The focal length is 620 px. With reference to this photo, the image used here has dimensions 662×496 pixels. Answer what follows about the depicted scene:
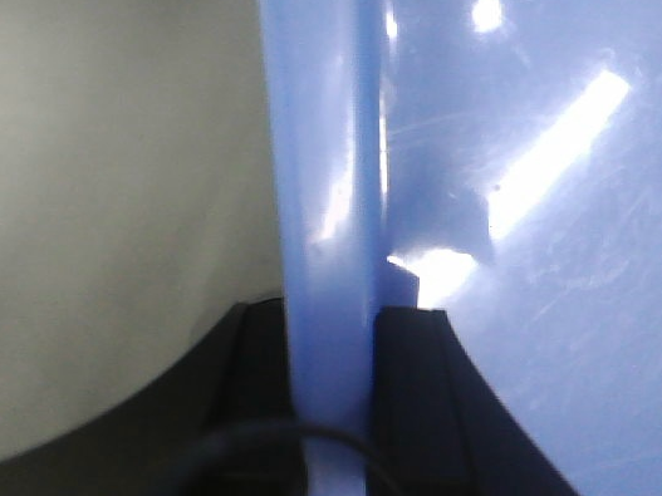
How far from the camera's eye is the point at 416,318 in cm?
10.7

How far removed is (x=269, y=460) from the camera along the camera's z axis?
0.255 ft

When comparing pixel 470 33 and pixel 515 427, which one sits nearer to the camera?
pixel 515 427

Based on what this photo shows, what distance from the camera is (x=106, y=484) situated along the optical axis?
0.062m

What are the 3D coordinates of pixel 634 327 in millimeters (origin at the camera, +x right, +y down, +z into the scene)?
(72, 19, 149)

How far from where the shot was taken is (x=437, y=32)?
129 mm

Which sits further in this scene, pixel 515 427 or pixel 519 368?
pixel 519 368

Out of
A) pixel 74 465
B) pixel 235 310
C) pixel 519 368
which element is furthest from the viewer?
pixel 519 368

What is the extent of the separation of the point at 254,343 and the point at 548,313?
0.257 feet

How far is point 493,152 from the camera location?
0.447ft

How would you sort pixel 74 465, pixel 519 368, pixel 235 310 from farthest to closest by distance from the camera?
pixel 519 368, pixel 235 310, pixel 74 465

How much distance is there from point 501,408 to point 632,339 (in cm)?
8.1

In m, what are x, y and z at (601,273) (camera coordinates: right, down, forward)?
(0.060, 0.006, 0.140)

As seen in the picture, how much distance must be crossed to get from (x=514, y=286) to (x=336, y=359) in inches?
2.63

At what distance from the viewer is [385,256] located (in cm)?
14.6

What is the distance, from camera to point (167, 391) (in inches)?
3.26

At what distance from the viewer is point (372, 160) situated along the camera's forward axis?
12.0 centimetres

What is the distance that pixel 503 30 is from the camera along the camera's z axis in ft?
0.422

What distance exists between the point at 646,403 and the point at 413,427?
0.342 ft

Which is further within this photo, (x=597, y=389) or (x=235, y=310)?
(x=597, y=389)

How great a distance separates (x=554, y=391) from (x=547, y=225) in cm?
4.4

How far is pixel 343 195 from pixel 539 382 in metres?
0.089

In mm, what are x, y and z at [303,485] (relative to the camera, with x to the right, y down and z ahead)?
(-4, 32, 85)
